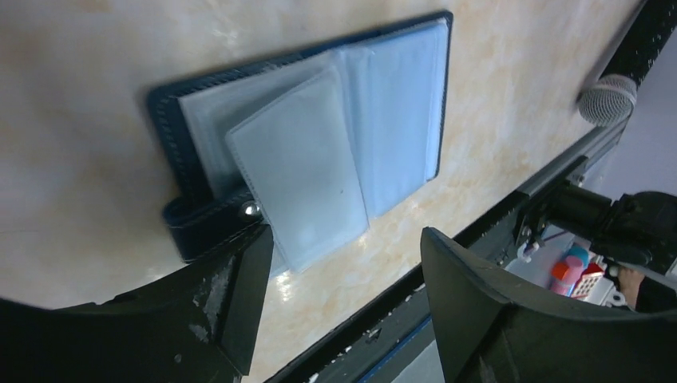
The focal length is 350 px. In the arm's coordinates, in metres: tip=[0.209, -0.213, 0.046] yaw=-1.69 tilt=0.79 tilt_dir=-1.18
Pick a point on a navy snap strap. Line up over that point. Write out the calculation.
Navy snap strap: at (209, 227)
Going straight down, the gripper lands at: (313, 215)
Offset right in the image ≈ -0.047 m
Offset up in the image ≈ 0.014 m (as if seen from straight overhead; perspective puts the point's pixel below the landing spot)
Image right, in the arm's axes = (cos(yaw), sin(yaw)) = (cos(-1.69), sin(-1.69)) = (-0.119, -0.993)
Image up, in the arm's axes = (-sin(yaw), cos(yaw)) = (0.993, -0.119)
Move = offset right × image right + offset up × image up = -0.047 × (-0.119, -0.993) + 0.014 × (0.993, -0.119) = (0.019, 0.045) m
Goal = tip + move = (0.209, -0.213) + (0.019, 0.045) = (0.228, -0.168) m
Length of the move = √(0.019² + 0.045²) = 0.049 m
Lined up to begin with (within 0.02 m)? 0.049 ≥ 0.02, so no
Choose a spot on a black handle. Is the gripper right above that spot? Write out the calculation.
Black handle: at (643, 41)
Going straight down, the gripper lands at: (313, 215)
Offset right in the image ≈ 0.429 m
Offset up in the image ≈ 0.052 m
Image right, in the arm's axes = (cos(yaw), sin(yaw)) = (cos(-1.69), sin(-1.69)) = (-0.119, -0.993)
Image up, in the arm's axes = (-sin(yaw), cos(yaw)) = (0.993, -0.119)
Move = offset right × image right + offset up × image up = 0.429 × (-0.119, -0.993) + 0.052 × (0.993, -0.119) = (0.001, -0.432) m
Goal = tip + move = (0.209, -0.213) + (0.001, -0.432) = (0.210, -0.645) m
Length of the move = √(0.001² + (-0.432)²) = 0.432 m
Lined up (within 0.02 m)? 0.432 ≥ 0.02, so no
